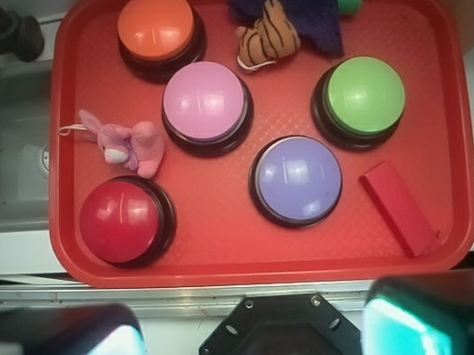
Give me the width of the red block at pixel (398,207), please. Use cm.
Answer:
3.4 cm or so.
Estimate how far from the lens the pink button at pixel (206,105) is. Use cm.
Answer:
About 25.2 cm.
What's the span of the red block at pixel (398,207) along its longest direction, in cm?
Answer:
9.7 cm end to end.
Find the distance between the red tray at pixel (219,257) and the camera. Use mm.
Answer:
282 mm, roughly.
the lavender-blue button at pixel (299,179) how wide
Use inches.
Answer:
Just about 3.2 in.
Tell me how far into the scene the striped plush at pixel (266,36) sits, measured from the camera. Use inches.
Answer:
The depth is 10.1 in.
